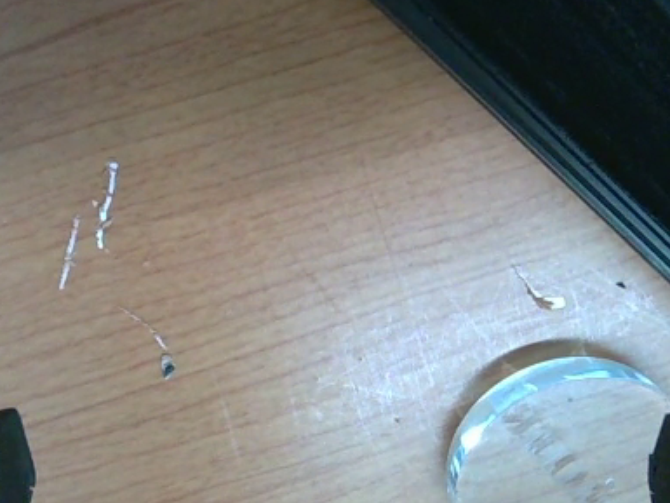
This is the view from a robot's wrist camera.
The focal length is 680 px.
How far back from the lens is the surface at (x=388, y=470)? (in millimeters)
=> 172 millimeters
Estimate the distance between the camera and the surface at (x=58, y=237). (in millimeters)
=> 147 millimeters
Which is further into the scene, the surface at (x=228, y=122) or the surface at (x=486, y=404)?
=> the surface at (x=486, y=404)
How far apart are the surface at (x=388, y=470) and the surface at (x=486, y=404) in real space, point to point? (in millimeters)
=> 29 millimeters
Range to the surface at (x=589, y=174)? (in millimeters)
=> 144 millimeters
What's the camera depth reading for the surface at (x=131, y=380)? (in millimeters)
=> 160 millimeters
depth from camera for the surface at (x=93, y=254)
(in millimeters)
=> 149 millimeters
